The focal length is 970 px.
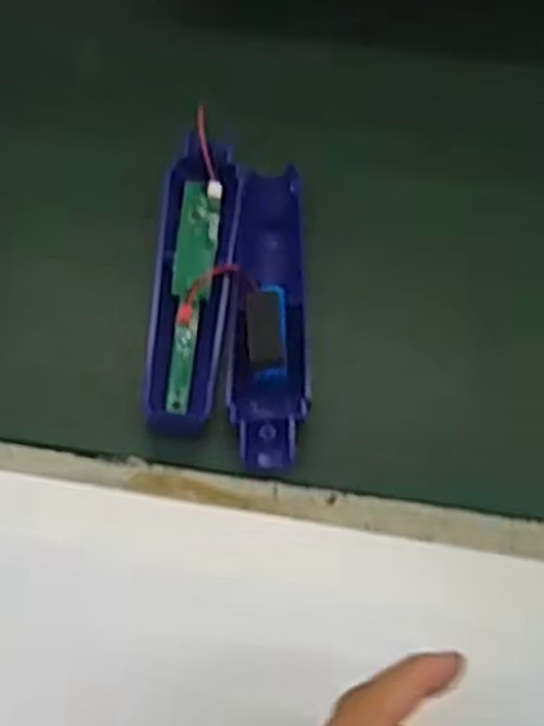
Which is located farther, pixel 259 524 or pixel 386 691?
pixel 259 524

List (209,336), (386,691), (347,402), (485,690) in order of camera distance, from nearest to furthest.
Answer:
(386,691), (485,690), (209,336), (347,402)

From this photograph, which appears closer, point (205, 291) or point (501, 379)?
point (205, 291)

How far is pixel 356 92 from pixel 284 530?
0.882 feet

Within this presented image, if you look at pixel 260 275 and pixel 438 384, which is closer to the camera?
pixel 260 275

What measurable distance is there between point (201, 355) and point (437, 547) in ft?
0.47

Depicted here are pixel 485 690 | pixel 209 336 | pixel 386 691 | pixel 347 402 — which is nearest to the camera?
pixel 386 691

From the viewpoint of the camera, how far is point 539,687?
406mm

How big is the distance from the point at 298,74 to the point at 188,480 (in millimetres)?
263

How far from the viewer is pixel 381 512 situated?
441mm

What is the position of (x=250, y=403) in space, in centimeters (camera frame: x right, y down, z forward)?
(-1.0, 2.0, 45.7)

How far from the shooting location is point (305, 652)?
1.386 feet

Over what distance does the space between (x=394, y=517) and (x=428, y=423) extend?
12.0 centimetres

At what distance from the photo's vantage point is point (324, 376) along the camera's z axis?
549mm

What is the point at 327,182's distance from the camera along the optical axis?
0.55 m

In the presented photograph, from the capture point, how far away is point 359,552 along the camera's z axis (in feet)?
1.42

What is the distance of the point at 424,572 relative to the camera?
42.9cm

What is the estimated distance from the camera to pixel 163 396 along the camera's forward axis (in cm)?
46.1

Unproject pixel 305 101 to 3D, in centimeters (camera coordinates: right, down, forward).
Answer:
(1.8, -14.9, 56.8)

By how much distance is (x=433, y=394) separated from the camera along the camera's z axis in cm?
55.1

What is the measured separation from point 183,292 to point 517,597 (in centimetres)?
21.4

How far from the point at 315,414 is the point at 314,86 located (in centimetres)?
18.9

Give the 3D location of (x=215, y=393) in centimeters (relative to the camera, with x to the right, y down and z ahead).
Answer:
(-2.7, 1.5, 46.5)
